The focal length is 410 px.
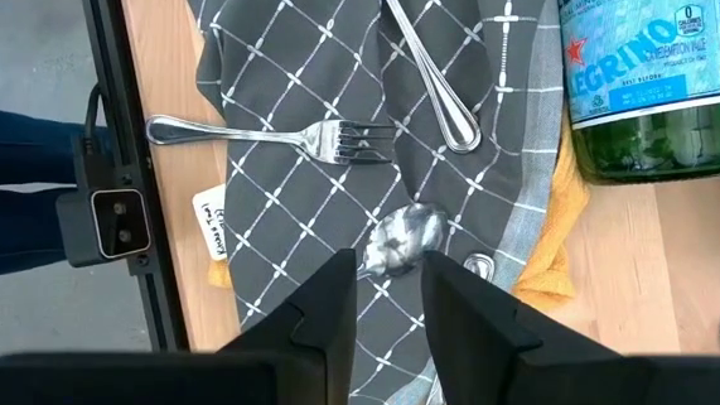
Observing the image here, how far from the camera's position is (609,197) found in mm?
263

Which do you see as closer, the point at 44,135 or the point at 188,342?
the point at 188,342

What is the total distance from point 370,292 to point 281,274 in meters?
0.06

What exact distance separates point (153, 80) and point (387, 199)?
19.0 cm

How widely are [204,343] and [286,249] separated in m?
0.11

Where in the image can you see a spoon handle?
(425, 61)

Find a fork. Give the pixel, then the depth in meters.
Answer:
(267, 134), 0.258 meters

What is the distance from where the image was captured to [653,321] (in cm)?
26.7

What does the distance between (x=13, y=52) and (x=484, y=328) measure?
1.57 m

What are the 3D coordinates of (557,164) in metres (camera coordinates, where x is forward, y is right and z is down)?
(0.231, 0.112, -0.021)

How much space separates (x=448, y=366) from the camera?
87 mm

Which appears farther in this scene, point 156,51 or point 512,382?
point 156,51

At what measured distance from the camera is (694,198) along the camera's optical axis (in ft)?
0.85

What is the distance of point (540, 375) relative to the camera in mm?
54

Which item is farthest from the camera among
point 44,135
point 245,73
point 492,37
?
point 44,135

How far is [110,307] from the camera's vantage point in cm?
118.1

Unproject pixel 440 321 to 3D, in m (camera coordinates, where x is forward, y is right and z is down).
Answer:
(0.091, 0.018, 0.026)

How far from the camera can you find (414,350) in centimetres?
26.8

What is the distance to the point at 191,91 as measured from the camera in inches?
11.22
